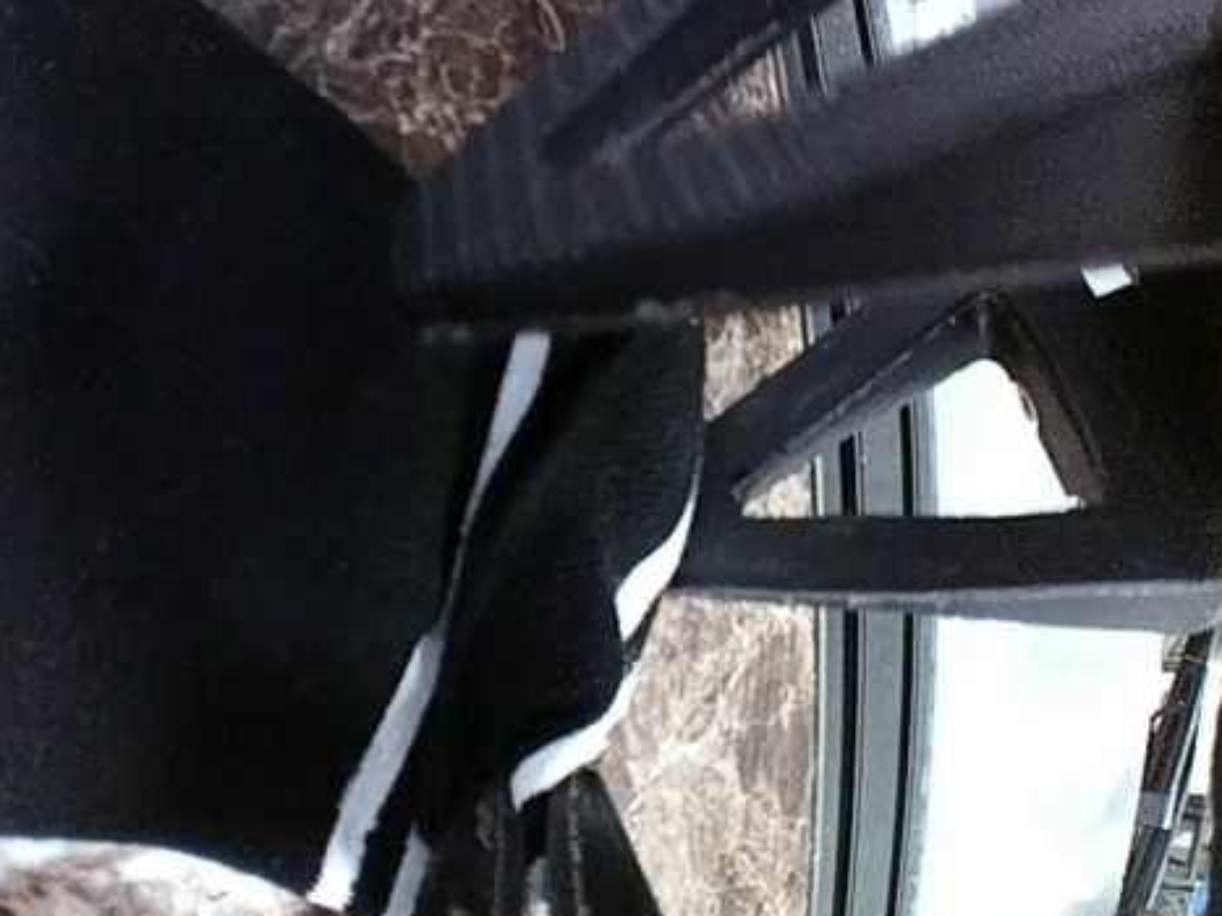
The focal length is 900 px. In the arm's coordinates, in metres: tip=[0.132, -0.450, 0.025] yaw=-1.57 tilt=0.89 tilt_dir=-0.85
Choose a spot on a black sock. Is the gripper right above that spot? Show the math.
Black sock: pixel (14, 433)
Where the gripper would land: (472, 774)
Offset right in the image: about -0.051 m
Offset up in the image: about 0.041 m
Image right, in the arm's axes = (cos(yaw), sin(yaw)) = (cos(-1.57), sin(-1.57)) = (0.001, -1.000)
Image up, in the arm's axes = (-sin(yaw), cos(yaw)) = (1.000, 0.001)
Move = offset right * image right + offset up * image up = -0.051 * (0.001, -1.000) + 0.041 * (1.000, 0.001) = (0.041, 0.051) m
Target = tip + move = (0.132, -0.450) + (0.041, 0.051) = (0.173, -0.399) m
Length of the move = sqrt(0.041^2 + 0.051^2) = 0.065 m
Lined up (within 0.02 m)? 0.065 >= 0.02, so no
